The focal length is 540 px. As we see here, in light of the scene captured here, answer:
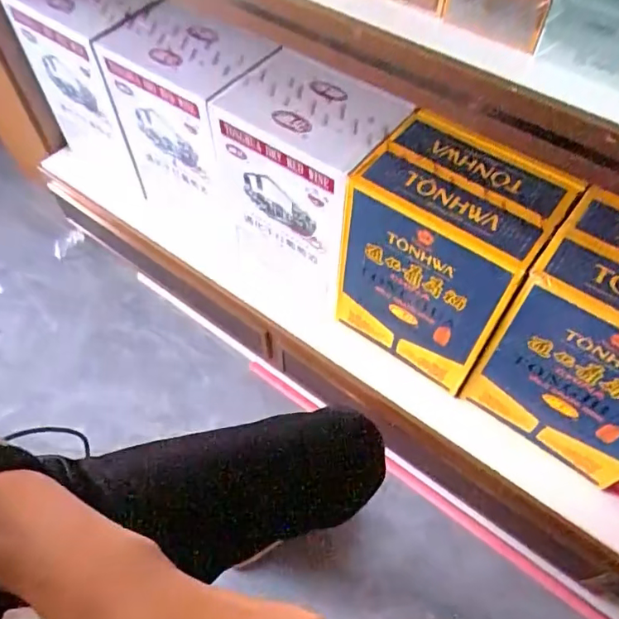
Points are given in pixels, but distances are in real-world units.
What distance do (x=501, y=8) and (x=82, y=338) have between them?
1.125 meters

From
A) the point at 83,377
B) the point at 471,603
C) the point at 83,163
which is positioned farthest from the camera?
the point at 83,377

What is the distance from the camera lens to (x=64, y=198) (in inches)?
44.42

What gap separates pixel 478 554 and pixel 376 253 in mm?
566

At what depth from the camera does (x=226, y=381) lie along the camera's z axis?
1.136 meters

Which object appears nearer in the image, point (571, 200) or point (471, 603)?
point (571, 200)

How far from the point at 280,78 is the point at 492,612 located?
0.926 metres

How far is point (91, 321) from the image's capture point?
1268 mm

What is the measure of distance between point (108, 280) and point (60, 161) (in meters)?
0.271

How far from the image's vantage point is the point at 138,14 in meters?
0.896

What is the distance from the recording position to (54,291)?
1300 mm

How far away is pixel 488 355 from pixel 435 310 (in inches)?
3.86

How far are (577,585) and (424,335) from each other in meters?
0.500

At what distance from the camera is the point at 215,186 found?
903 millimetres

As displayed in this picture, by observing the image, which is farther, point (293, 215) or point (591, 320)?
point (293, 215)

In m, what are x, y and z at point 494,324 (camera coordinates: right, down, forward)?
(0.238, 0.020, 0.689)

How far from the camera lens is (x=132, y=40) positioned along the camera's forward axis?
0.851 metres

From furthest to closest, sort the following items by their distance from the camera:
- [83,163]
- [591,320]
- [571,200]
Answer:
[83,163] > [571,200] > [591,320]

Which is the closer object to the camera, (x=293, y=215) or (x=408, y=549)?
(x=293, y=215)

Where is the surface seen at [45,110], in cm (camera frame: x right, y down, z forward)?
(-52.2, -39.4, 106.2)

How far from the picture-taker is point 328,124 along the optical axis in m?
0.729

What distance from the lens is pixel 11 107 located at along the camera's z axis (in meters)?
1.123

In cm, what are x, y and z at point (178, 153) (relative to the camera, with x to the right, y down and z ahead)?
(-22.1, -26.3, 90.4)
